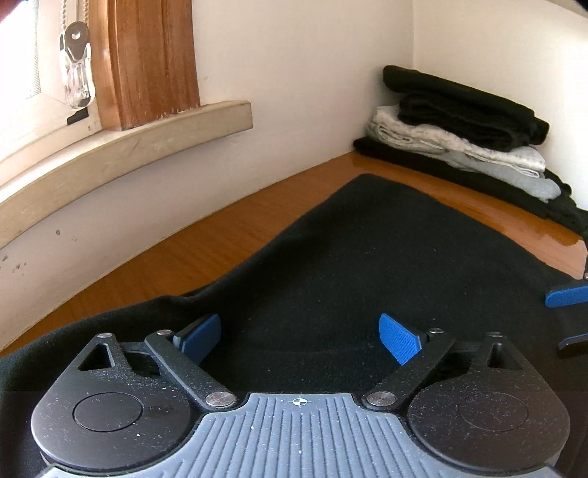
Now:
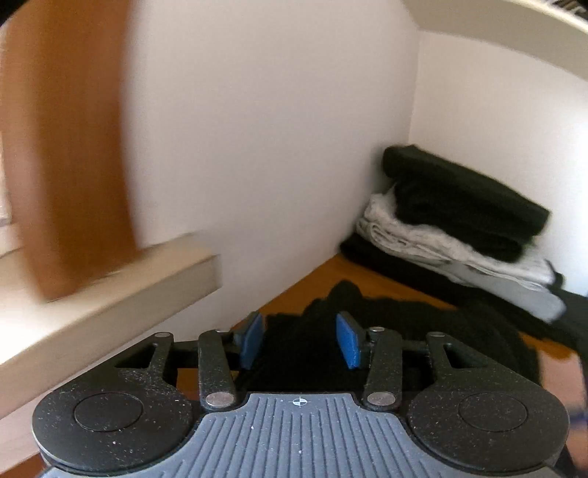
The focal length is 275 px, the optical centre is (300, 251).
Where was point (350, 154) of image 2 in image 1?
[354, 70]
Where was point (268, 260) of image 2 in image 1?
[292, 146]
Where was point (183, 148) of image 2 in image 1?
[224, 58]
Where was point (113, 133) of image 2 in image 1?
[182, 44]
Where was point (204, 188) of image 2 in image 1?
[240, 85]
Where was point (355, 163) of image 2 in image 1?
[359, 78]
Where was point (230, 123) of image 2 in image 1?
[255, 43]
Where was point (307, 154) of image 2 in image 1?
[315, 67]
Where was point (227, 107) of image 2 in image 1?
[251, 33]
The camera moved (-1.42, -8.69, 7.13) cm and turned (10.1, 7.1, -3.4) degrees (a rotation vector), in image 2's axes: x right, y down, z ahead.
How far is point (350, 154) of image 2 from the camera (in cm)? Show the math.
Match in image 1: (354, 70)
Lens distortion: too large to triangulate
Depth ~ 34.3 cm
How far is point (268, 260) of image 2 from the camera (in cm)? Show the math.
Match in image 1: (292, 146)
Lens distortion: too large to triangulate
Depth ~ 28.2 cm
